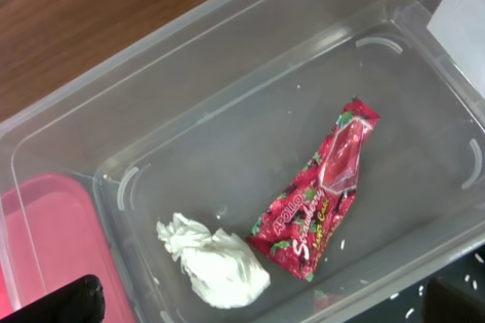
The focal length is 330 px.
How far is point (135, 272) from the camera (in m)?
0.26
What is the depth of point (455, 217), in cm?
23.9
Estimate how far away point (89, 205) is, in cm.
27.2
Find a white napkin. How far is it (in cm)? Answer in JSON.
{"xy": [230, 279], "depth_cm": 21.3}
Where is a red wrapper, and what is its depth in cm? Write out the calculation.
Location: (293, 228)
Edge pixels: (277, 262), (361, 103)
Apparent span = √((361 - 277)² + (262 - 103)²) = 180 px
Real span ≈ 13.3 cm
Distance from the camera = focal length · real span / apparent span = 330 · 13.3 / 180 = 24.4 cm
